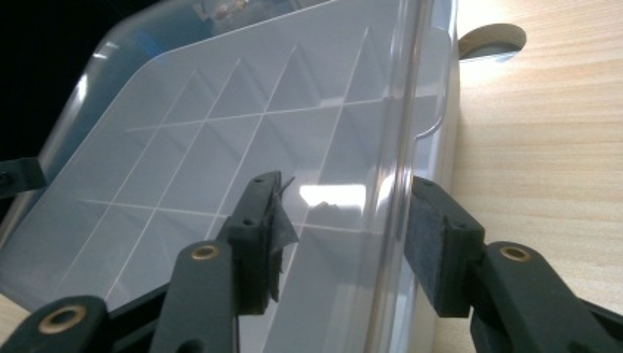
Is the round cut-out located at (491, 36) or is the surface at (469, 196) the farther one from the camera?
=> round cut-out located at (491, 36)
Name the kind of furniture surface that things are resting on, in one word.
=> Table
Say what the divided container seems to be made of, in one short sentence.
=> It seems to be made of clear plastic.
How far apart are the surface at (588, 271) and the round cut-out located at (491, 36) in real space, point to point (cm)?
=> 21.1
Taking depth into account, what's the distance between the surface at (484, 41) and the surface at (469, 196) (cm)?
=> 16.8
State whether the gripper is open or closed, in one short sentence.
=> The gripper is open.
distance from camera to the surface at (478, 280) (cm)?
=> 7.0
